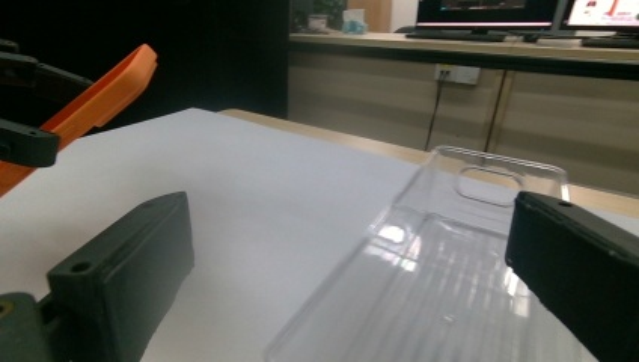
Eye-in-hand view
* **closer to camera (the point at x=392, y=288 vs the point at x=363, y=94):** The point at x=392, y=288.
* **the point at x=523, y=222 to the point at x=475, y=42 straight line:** 1.49 metres.
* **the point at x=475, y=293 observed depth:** 0.24 metres.
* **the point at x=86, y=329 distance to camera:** 0.06 metres.
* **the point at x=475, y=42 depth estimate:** 1.33 metres.
